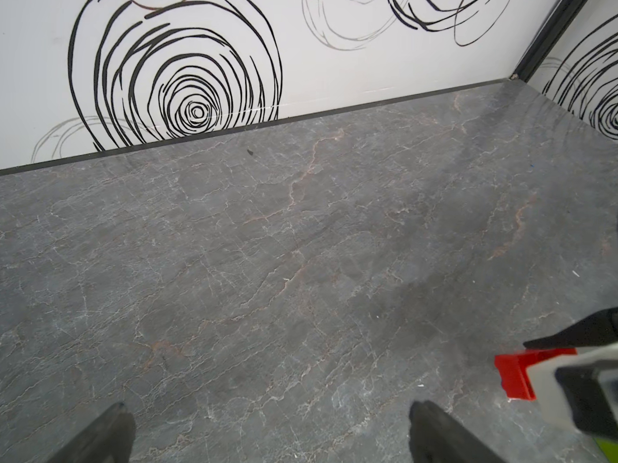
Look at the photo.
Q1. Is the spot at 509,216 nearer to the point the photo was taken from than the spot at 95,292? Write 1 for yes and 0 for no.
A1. 0

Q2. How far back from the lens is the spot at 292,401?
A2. About 26.6cm.

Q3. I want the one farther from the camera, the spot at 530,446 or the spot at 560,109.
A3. The spot at 560,109.

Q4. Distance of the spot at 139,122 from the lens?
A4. About 43.7cm.

